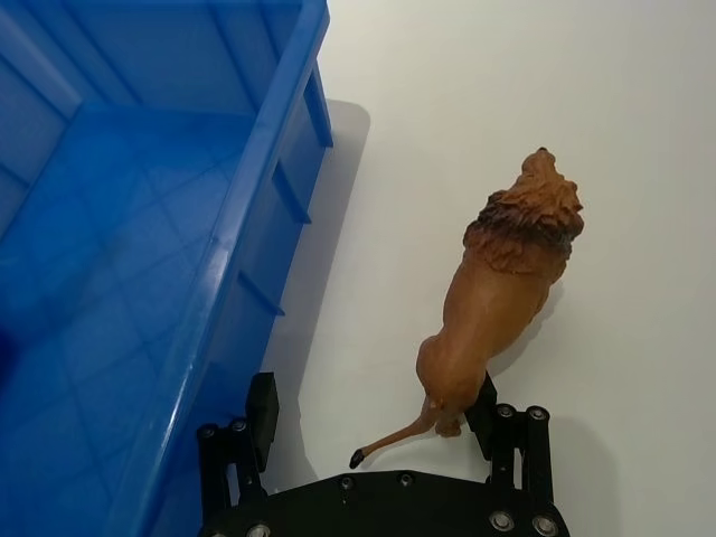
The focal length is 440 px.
[request] Which has the larger depth value, the table at (426,133) or the brown lion doll at (503,280)?
[reply] the table
[request] The surface at (468,142) is how far from the camera?
[reply] 232 mm
[request] What is the depth value of the surface at (344,508)?
[reply] 103 mm
[request] Please determine how far apart the blue box at (229,269) and the surface at (344,508) are.
[reply] 79 mm
[request] In this picture, how far from the camera is the blue box at (229,269)?
[reply] 143 mm
